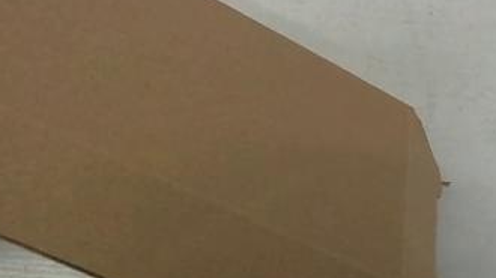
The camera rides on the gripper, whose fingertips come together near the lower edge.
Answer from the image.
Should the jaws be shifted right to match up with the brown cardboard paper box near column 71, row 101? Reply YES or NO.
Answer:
NO.
